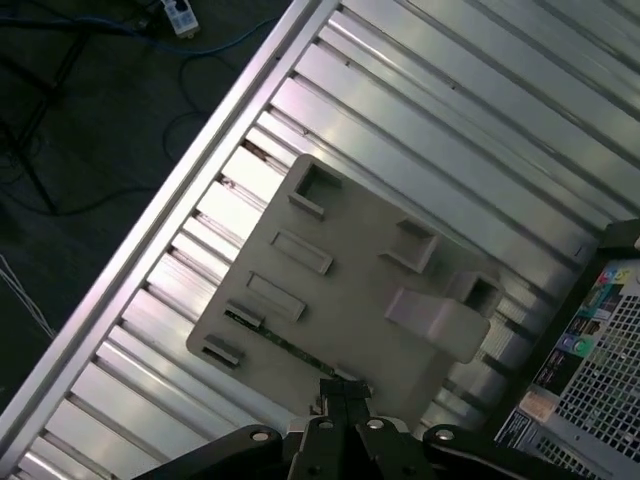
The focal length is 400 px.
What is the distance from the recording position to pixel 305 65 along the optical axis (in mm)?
369

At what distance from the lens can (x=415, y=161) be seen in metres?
0.370

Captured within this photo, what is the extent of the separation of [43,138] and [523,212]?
52.36 inches

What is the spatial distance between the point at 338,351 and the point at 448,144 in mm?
217

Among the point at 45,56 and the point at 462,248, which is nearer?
the point at 462,248

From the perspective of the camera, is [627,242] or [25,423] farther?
[25,423]

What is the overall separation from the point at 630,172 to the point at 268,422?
0.414 m

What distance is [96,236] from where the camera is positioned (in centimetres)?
117.3

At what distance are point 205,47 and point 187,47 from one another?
0.178 feet

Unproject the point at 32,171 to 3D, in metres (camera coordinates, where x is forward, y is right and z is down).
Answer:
(1.120, -0.823, -0.210)

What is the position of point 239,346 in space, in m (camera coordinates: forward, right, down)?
(0.350, -0.071, 0.090)

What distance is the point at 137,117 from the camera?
3.879 ft

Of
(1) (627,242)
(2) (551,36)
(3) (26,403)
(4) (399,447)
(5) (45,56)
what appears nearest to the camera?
(4) (399,447)

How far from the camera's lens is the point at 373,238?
1.171 feet

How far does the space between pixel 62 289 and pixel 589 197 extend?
1.311m

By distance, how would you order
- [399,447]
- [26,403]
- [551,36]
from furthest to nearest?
1. [551,36]
2. [26,403]
3. [399,447]

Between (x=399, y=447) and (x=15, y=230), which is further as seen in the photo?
(x=15, y=230)

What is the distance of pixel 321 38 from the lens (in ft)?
1.217

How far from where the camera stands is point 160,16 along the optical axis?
1183 mm

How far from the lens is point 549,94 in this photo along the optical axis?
1.227 feet

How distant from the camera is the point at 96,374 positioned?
1.157 ft

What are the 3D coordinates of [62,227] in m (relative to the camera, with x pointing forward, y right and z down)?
(1.172, -0.770, -0.052)

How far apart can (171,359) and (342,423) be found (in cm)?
28.4
